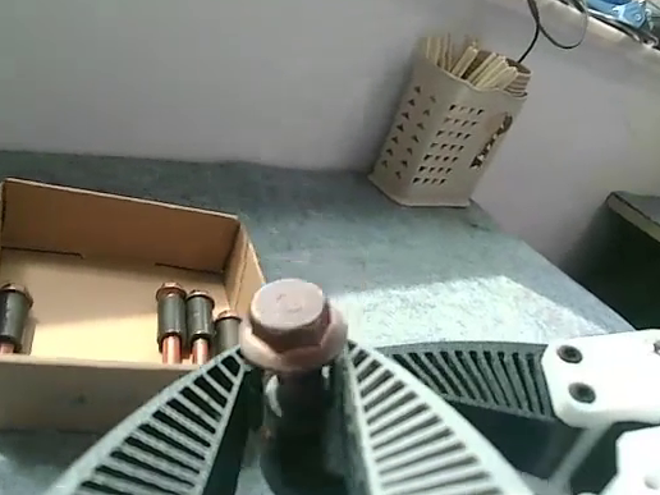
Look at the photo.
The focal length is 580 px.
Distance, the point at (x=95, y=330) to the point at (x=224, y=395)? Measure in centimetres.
Close to 25.8cm.
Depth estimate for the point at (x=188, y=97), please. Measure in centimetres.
Looks like 53.2cm.
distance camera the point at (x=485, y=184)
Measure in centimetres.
Roughly 88.4cm from the viewpoint.
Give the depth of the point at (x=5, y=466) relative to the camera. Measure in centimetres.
Depth: 25.2cm.
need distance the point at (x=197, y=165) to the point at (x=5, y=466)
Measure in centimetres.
37.2cm
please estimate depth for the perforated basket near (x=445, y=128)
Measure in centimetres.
I'd say 65.4cm.
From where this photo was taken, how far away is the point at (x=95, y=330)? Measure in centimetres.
I'd estimate 33.7cm.
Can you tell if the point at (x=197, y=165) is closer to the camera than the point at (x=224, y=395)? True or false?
false
